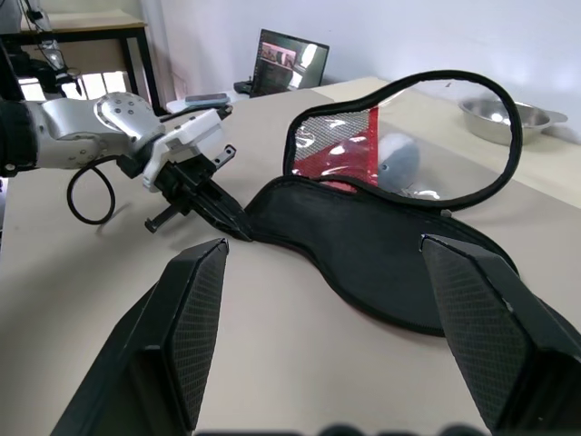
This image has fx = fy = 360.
Pixel (552, 130) appears at a camera distance of 23 inches.
Pixel (526, 211) appears at a camera distance of 16 inches.
Pixel (360, 291) appears at a camera distance of 12 inches.
Pixel (470, 338) appears at a camera distance of 3 inches.
Pixel (484, 400) appears at a camera distance of 3 inches.
Pixel (316, 71) appears at a camera distance of 36 inches.
